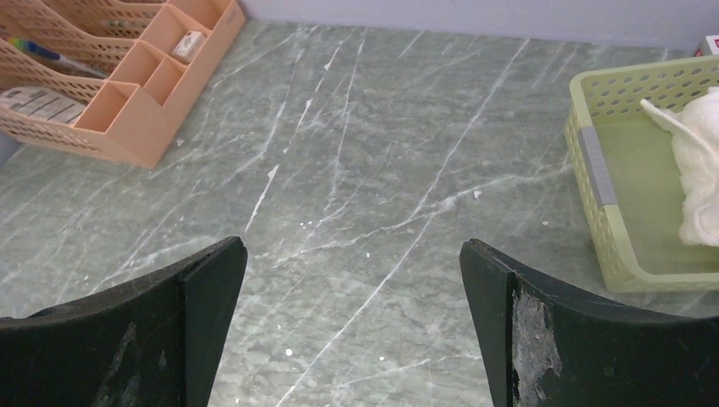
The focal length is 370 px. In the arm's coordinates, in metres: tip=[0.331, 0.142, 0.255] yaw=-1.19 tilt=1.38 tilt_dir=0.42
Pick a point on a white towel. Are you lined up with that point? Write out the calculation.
White towel: at (693, 125)
Spot straight below the gripper: (412, 339)
Gap right in the image ≈ 0.272 m
Gap up in the image ≈ 0.165 m
Image right, in the arm's axes = (cos(yaw), sin(yaw)) = (cos(-1.19), sin(-1.19)) = (0.372, -0.928)
Image up, in the arm's axes = (-sin(yaw), cos(yaw)) = (0.928, 0.372)
Move = gap right × image right + gap up × image up = 0.272 × (0.372, -0.928) + 0.165 × (0.928, 0.372) = (0.254, -0.191) m
Goal = tip + move = (0.331, 0.142) + (0.254, -0.191) = (0.585, -0.049) m
Distance to move = √(0.254² + (-0.191)²) = 0.318 m
Lined up (within 0.02 m)? 0.318 ≥ 0.02, so no
